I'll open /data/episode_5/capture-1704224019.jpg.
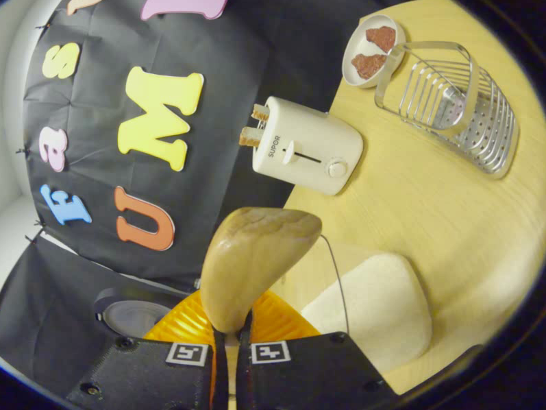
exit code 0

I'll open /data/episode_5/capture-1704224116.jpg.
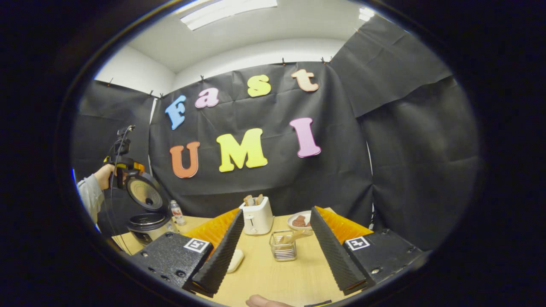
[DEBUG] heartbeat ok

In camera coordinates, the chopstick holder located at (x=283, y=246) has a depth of 0.319 m.
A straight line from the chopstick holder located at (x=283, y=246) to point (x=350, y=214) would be 0.782 m long.
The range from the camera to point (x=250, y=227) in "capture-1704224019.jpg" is 0.081 m.
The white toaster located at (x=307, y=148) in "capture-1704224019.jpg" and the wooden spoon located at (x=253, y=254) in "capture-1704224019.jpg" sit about 0.264 m from each other.
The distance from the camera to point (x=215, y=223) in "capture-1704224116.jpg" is 0.107 m.
